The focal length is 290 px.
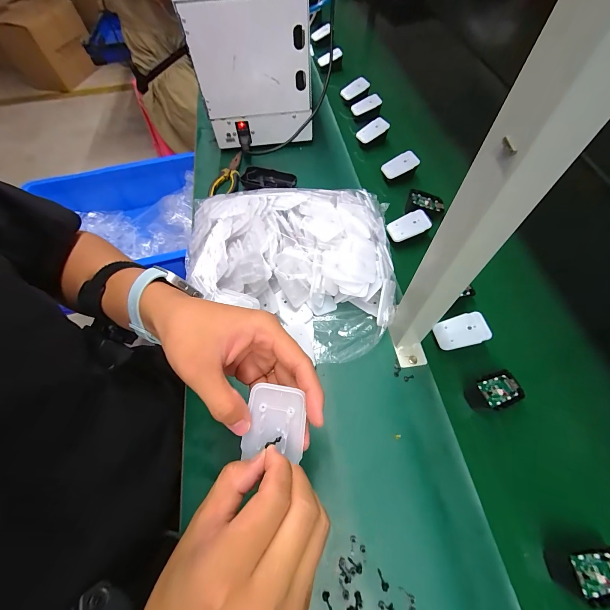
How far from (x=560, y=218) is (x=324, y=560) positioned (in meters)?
0.77

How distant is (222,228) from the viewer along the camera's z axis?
1.536 feet

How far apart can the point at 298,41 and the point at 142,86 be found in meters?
1.19

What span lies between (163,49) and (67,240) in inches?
52.68

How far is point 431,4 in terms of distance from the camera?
1.15 m

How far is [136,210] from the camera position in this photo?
93.0 centimetres

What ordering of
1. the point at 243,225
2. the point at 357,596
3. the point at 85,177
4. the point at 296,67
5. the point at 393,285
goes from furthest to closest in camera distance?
the point at 85,177, the point at 296,67, the point at 243,225, the point at 393,285, the point at 357,596

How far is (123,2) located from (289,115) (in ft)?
3.62

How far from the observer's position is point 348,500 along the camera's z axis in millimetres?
347

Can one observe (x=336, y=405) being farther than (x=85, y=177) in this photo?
No

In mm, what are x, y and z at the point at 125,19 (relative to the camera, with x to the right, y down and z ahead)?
(-708, -1125, 1157)

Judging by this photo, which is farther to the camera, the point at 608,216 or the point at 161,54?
the point at 161,54

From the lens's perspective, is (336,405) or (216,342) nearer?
(216,342)

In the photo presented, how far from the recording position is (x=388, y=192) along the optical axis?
63.2cm

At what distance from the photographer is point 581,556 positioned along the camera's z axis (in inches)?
11.72

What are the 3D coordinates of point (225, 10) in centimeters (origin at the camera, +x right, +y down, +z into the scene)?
(-12.8, -47.7, 47.4)

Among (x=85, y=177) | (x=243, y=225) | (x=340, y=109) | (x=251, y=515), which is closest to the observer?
(x=251, y=515)

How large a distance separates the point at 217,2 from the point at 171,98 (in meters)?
1.02

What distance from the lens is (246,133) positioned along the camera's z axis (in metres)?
0.65

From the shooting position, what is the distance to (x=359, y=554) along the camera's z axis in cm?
31.9

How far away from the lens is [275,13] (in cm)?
47.9

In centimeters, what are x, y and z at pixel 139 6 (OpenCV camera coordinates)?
(-63.0, -113.5, 111.6)

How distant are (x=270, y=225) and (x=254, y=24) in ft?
1.18
